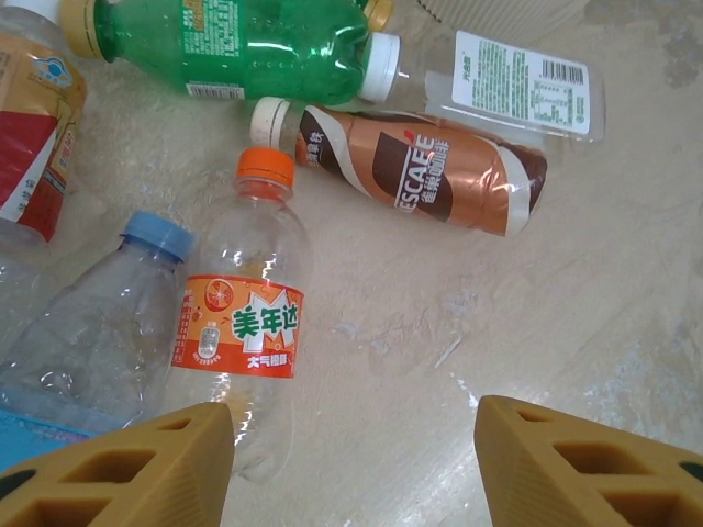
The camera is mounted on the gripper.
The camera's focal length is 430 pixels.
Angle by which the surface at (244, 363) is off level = 9 degrees
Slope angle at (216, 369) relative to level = 20 degrees
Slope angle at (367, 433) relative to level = 0 degrees
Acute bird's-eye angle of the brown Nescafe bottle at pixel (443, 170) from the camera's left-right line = 15 degrees
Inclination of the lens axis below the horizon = 73 degrees
